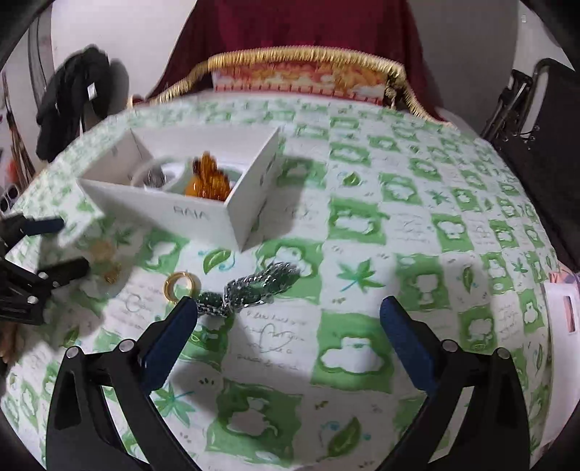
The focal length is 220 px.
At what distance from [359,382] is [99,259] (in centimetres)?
20.4

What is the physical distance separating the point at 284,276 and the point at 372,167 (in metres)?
0.149

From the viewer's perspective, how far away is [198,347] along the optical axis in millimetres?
104

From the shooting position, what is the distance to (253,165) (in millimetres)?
134

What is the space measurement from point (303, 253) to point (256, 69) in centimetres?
45.0

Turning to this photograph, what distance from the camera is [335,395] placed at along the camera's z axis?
3.49 inches

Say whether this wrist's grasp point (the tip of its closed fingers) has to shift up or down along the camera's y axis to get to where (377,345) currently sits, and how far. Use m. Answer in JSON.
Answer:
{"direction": "down", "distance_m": 0.023}

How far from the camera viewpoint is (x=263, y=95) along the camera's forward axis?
39.5cm

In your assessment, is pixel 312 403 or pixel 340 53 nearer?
pixel 312 403

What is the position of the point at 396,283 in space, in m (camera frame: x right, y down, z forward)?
(0.068, 0.030, 0.128)

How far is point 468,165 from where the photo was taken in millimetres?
241

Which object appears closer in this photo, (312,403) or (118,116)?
(312,403)

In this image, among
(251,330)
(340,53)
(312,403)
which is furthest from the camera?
(340,53)

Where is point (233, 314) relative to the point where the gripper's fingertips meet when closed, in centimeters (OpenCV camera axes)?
(-3.2, 0.7, -1.2)

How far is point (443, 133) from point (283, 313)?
40.7 centimetres

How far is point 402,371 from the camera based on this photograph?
9.4cm

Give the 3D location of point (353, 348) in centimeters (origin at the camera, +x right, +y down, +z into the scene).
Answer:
(3.5, 5.9, 10.4)

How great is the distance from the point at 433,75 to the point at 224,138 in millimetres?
685

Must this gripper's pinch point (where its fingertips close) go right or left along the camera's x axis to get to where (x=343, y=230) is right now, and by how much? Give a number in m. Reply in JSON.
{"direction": "right", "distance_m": 0.037}

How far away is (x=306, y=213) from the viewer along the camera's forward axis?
0.164 metres

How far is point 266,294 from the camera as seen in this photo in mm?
126

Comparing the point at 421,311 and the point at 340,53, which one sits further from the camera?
the point at 340,53

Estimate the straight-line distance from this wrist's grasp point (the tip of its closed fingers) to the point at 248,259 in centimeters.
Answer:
3.6

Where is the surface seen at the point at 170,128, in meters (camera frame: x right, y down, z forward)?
(-0.118, -0.108, 0.182)

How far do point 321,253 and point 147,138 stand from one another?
0.224 m

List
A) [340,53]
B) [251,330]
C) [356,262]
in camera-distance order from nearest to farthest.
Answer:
[251,330], [356,262], [340,53]

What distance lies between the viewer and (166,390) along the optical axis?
3.33 inches
